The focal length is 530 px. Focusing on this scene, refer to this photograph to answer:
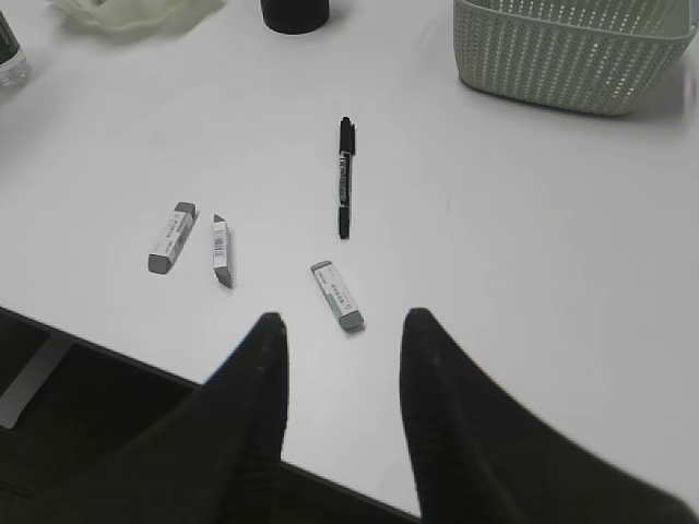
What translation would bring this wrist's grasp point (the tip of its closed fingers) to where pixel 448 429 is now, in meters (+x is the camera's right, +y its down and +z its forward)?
(0.015, 0.002, -0.043)

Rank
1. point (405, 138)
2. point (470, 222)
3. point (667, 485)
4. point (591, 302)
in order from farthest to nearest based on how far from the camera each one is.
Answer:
point (405, 138) → point (470, 222) → point (591, 302) → point (667, 485)

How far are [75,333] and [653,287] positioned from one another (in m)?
0.41

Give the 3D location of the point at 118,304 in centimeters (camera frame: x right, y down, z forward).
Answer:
(-16.9, 4.5, 39.0)

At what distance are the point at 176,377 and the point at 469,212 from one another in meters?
0.25

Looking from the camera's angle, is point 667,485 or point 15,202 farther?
point 15,202

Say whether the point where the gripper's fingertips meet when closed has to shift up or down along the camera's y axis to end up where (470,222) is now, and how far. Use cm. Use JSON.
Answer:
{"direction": "up", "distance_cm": 4.1}

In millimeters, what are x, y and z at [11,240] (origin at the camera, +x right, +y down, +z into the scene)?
(-272, -1, 431)

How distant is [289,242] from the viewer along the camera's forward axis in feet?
1.37

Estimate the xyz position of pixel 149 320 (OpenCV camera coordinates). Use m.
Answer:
(-0.144, 0.055, 0.381)

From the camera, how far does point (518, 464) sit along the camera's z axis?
0.07m

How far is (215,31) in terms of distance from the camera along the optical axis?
601 mm

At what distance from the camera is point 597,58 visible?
0.44 meters

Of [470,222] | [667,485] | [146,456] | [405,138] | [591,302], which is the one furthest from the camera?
[405,138]

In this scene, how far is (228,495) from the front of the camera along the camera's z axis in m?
0.07

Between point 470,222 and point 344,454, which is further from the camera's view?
point 470,222

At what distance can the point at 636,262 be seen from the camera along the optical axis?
0.39 m

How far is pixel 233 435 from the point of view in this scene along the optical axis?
73 mm

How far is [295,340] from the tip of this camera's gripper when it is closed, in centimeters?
25.1

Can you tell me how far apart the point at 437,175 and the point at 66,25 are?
472mm

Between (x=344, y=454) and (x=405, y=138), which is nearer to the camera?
(x=344, y=454)

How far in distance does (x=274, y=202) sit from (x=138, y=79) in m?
0.23

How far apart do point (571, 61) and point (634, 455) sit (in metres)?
0.31

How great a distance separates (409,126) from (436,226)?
4.77 inches

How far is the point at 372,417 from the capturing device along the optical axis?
332mm

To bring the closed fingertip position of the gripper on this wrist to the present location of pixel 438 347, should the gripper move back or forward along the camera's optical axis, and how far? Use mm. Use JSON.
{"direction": "back", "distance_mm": 22}

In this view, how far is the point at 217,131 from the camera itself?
499mm
